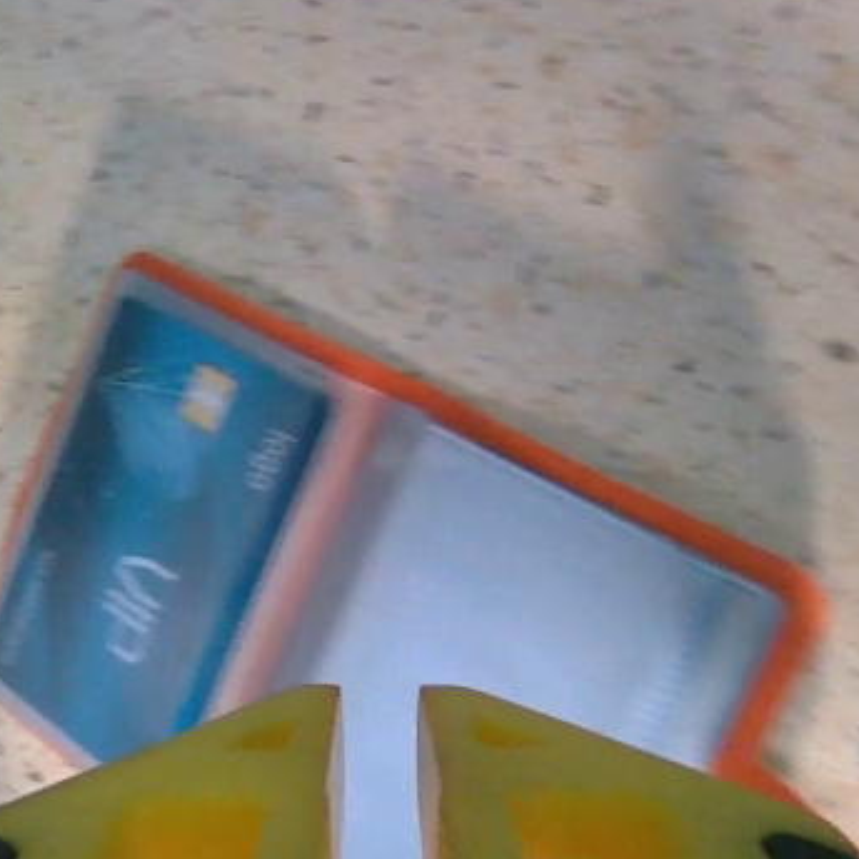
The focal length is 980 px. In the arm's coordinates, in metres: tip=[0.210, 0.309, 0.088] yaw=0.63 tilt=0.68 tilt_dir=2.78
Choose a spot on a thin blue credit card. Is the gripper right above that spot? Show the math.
Thin blue credit card: at (193, 438)
Spot straight below the gripper: (555, 626)
Offset right in the image ≈ -0.067 m
Offset up in the image ≈ 0.032 m
Image right, in the arm's axes = (cos(yaw), sin(yaw)) = (cos(0.63), sin(0.63)) = (0.808, 0.589)
Image up, in the arm's axes = (-sin(yaw), cos(yaw)) = (-0.589, 0.808)
Move = offset right × image right + offset up × image up = -0.067 × (0.808, 0.589) + 0.032 × (-0.589, 0.808) = (-0.073, -0.014) m
New position = tip + move = (0.210, 0.309) + (-0.073, -0.014) = (0.137, 0.295) m
Length of the move = √((-0.073)² + (-0.014)²) = 0.074 m
Lined up (within 0.02 m)? 0.074 ≥ 0.02, so no
